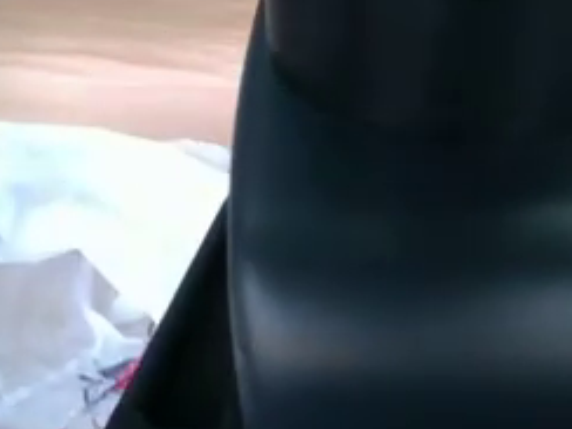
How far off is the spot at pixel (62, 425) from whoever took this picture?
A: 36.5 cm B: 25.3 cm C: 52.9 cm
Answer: A
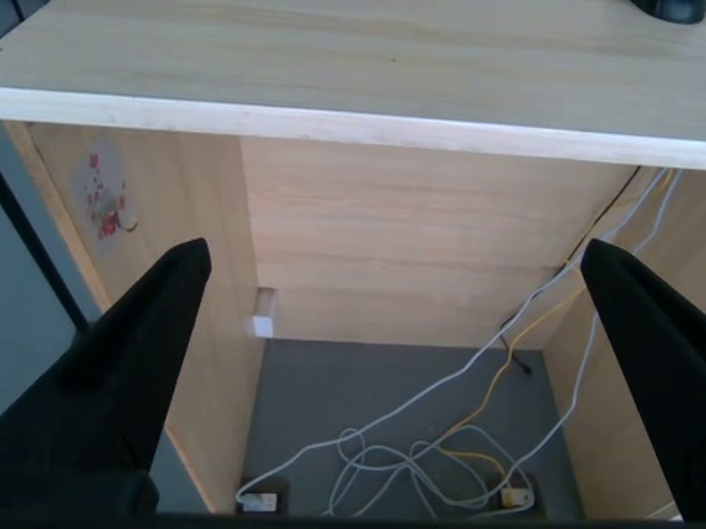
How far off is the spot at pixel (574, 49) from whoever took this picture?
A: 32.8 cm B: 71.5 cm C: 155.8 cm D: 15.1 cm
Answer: A
